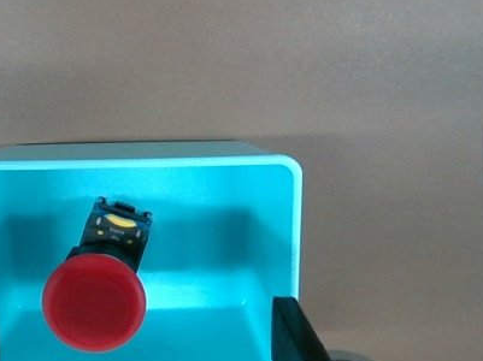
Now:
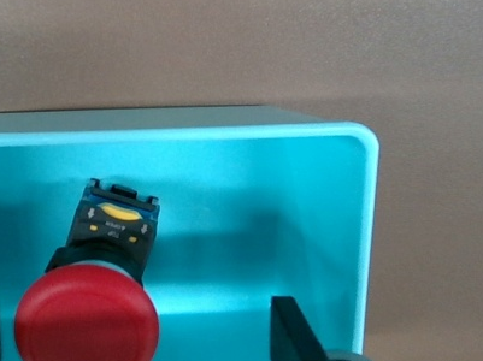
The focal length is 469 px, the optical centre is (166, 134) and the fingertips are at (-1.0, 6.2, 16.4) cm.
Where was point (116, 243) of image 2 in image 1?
[117, 244]
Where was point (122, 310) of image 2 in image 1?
[119, 288]
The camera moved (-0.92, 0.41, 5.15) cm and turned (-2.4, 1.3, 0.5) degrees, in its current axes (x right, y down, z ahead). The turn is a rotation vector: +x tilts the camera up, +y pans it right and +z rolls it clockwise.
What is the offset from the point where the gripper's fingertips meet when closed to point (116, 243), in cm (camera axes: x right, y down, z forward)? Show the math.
Same point in image 1: (117, 244)
Lens distortion: small
Without the rotation = (117, 244) rotated by (2.4, -1.3, -0.5) degrees = (108, 224)
Disparity in y = 224 - 243 = -19 px
Pixels from centre = 224 - 134 = 90 px
Depth = (focal length * move down - pixels from centre * move ahead) / disparity = (469 * 0.41 - 90 * 5.15) / (-19) = (192.29 - 463.5) / (-19) = -271.21 / (-19) = 14.3 cm
Right of the camera = (x - centre x) * depth / focal length = (116 - 166) * 14.3 / 469 = -1.5 cm
Down from the camera = (y - centre y) * depth / focal length = (243 - 134) * 14.3 / 469 = 3.3 cm
Offset = (right, down, depth) - fingertips = (-1.5, 3.3, 14.3) - (-1.0, 6.2, 16.4) = (-0.5, -2.9, -2.1) cm
Between the fingers? no
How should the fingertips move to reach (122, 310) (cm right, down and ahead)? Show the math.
Same point in image 1: (119, 288)
Lens distortion: small
Without the rotation = (119, 288) rotated by (2.4, -1.3, -0.5) degrees = (110, 267)
Disparity in y = 267 - 310 = -43 px
Pixels from centre = 267 - 134 = 133 px
Depth = (focal length * move down - pixels from centre * move ahead) / disparity = (469 * 0.41 - 133 * 5.15) / (-43) = (192.29 - 684.95) / (-43) = -492.66 / (-43) = 11.5 cm
Right of the camera = (x - centre x) * depth / focal length = (122 - 166) * 11.5 / 469 = -1.1 cm
Down from the camera = (y - centre y) * depth / focal length = (310 - 134) * 11.5 / 469 = 4.3 cm
Offset = (right, down, depth) - fingertips = (-1.1, 4.3, 11.5) - (-1.0, 6.2, 16.4) = (-0.1, -1.9, -4.9) cm
Between the fingers? no
